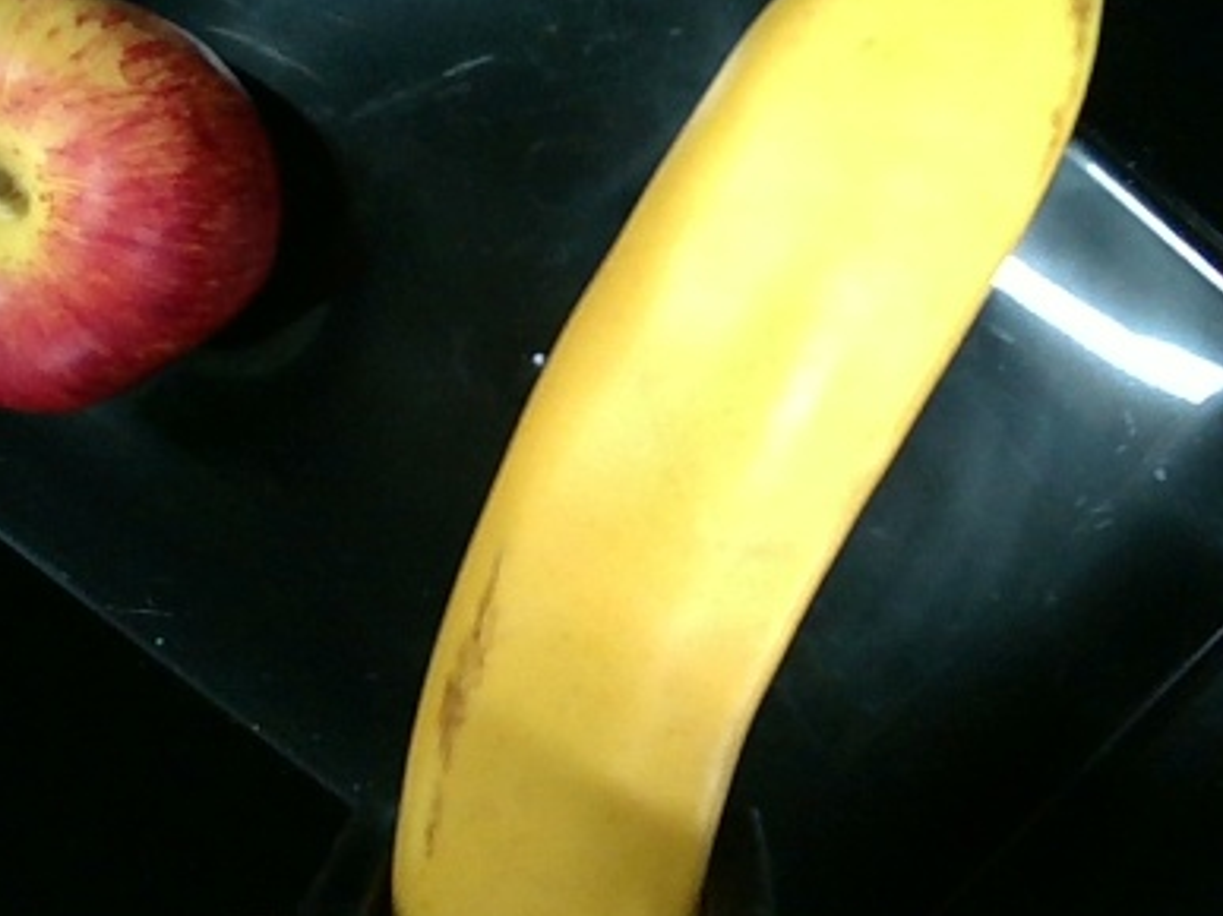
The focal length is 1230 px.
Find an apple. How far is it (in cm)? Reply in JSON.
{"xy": [45, 200], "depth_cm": 19.2}
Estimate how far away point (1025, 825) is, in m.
0.275
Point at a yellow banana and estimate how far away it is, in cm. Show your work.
Pixel: (769, 320)
Opposite edges: (513, 441), (828, 563)
Span in pixels = sqrt((828 - 513)^2 + (563 - 441)^2) = 338 px
Physical span: about 3.5 cm
Depth = focal length * physical span / span in pixels = 1230 * 3.5 / 338 = 12.7 cm
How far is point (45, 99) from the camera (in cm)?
18.9
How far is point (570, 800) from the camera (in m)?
0.126
